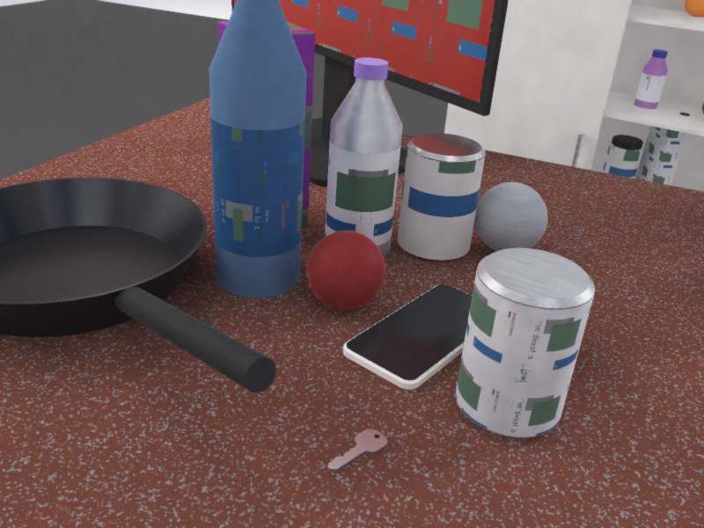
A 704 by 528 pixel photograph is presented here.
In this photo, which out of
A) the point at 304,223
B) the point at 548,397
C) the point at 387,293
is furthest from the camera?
the point at 304,223

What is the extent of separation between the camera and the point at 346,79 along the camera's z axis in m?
0.877

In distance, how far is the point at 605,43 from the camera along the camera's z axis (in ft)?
4.592

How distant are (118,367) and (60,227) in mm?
242

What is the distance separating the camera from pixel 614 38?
138.7 centimetres

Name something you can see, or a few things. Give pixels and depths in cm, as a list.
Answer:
- phone (414,338): 54.2 cm
- bottle (364,157): 61.6 cm
- ball (346,269): 54.7 cm
- monitor (413,47): 74.8 cm

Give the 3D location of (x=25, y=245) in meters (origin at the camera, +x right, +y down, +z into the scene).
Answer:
(-0.306, -0.018, 0.643)

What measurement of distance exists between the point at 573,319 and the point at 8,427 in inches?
14.24

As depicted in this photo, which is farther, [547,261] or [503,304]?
[547,261]

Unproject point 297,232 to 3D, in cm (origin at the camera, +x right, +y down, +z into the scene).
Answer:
(-4.7, -2.7, 59.1)

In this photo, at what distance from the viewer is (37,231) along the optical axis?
667 mm

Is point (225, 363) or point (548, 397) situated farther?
point (548, 397)

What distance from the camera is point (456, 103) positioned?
0.717 metres

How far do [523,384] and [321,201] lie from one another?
40.7cm

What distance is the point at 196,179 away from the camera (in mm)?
819

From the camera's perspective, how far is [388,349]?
526mm

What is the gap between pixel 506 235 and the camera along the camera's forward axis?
2.172 ft

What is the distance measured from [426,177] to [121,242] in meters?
0.298
